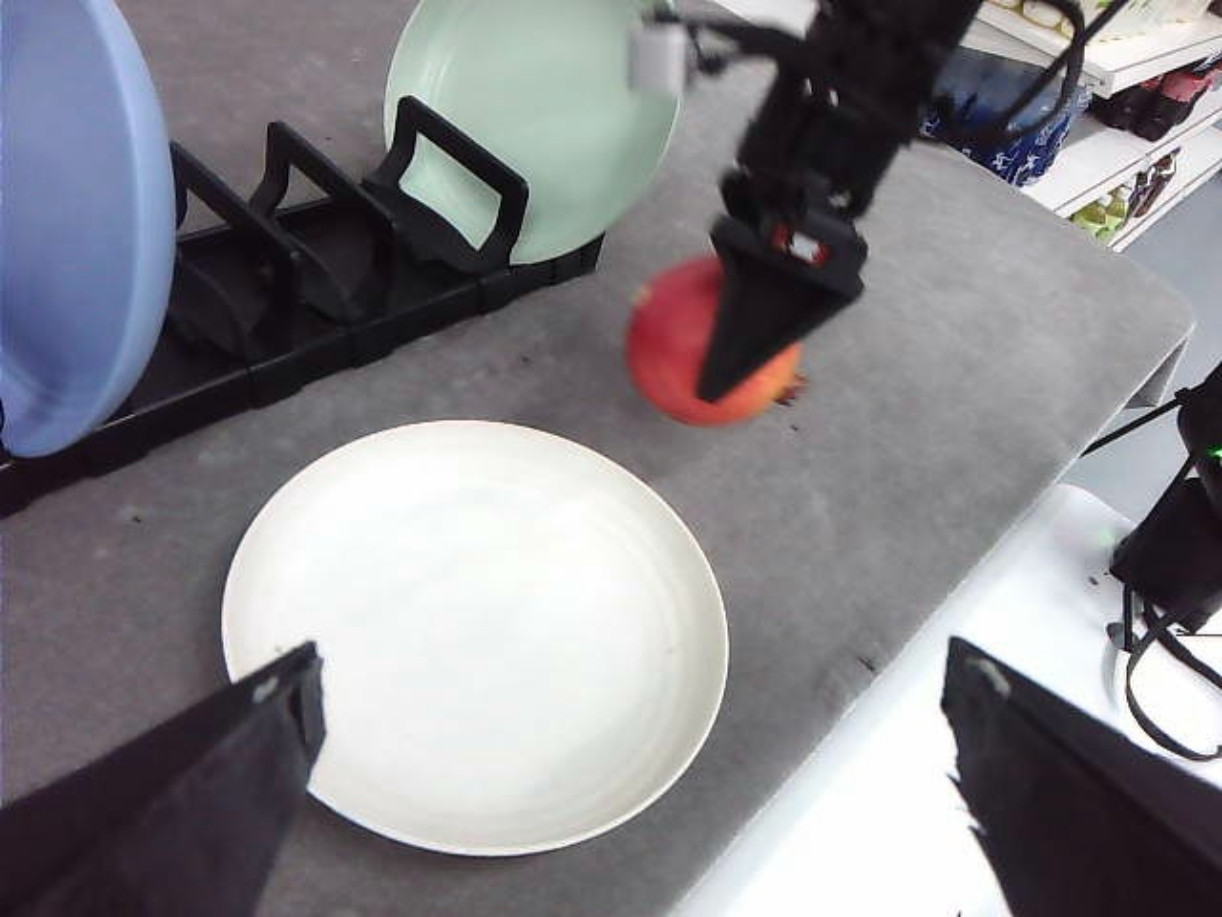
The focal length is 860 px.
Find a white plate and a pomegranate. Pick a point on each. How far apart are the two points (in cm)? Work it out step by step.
White plate: pixel (510, 610), depth ~ 38.2 cm
Pomegranate: pixel (676, 306), depth ~ 40.7 cm
Gap in the image plane ~ 15.7 cm
Depth gap = 40.7 - 38.2 = 2.5 cm
Total distance = sqrt(gap in the image plane**2 + depth gap**2) = sqrt(15.7**2 + 2.5**2) = 15.9 cm
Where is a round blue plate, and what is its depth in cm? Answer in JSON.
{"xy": [86, 191], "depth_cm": 32.9}
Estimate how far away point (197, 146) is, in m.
0.560
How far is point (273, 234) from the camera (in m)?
0.398
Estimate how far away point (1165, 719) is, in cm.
44.8
